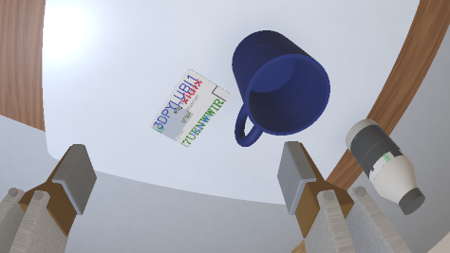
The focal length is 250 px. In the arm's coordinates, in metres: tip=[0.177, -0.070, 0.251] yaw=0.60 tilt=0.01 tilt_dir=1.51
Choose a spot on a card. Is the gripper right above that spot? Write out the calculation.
Card: at (189, 108)
Going straight down, the gripper lands at: (191, 61)
Error right in the image ≈ -0.004 m
Error up in the image ≈ -0.054 m
Image right, in the arm's axes = (cos(yaw), sin(yaw)) = (cos(0.60), sin(0.60)) = (0.825, 0.565)
Image up, in the arm's axes = (-sin(yaw), cos(yaw)) = (-0.565, 0.825)
Move = error right × image right + error up × image up = -0.004 × (0.825, 0.565) + (-0.054) × (-0.565, 0.825) = (0.027, -0.047) m
Goal = tip + move = (0.177, -0.070) + (0.027, -0.047) = (0.204, -0.117) m
Distance to move = √(0.027² + (-0.047)²) = 0.054 m
Lined up (within 0.02 m)? 0.054 ≥ 0.02, so no
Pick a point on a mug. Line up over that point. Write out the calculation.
Mug: at (278, 87)
Going straight down, the gripper lands at: (191, 61)
Error right in the image ≈ 0.093 m
Error up in the image ≈ -0.029 m
Image right, in the arm's axes = (cos(yaw), sin(yaw)) = (cos(0.60), sin(0.60)) = (0.825, 0.565)
Image up, in the arm's axes = (-sin(yaw), cos(yaw)) = (-0.565, 0.825)
Move = error right × image right + error up × image up = 0.093 × (0.825, 0.565) + (-0.029) × (-0.565, 0.825) = (0.093, 0.029) m
Goal = tip + move = (0.177, -0.070) + (0.093, 0.029) = (0.270, -0.041) m
Distance to move = √(0.093² + 0.029²) = 0.097 m
Lined up before moving (within 0.02 m)? 0.097 ≥ 0.02, so no
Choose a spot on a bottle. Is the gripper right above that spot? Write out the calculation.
Bottle: at (384, 165)
Going straight down, the gripper lands at: (191, 61)
Error right in the image ≈ 0.210 m
Error up in the image ≈ -0.088 m
Image right, in the arm's axes = (cos(yaw), sin(yaw)) = (cos(0.60), sin(0.60)) = (0.825, 0.565)
Image up, in the arm's axes = (-sin(yaw), cos(yaw)) = (-0.565, 0.825)
Move = error right × image right + error up × image up = 0.210 × (0.825, 0.565) + (-0.088) × (-0.565, 0.825) = (0.223, 0.046) m
Goal = tip + move = (0.177, -0.070) + (0.223, 0.046) = (0.400, -0.024) m
Distance to move = √(0.223² + 0.046²) = 0.228 m
Lined up (within 0.02 m)? 0.228 ≥ 0.02, so no
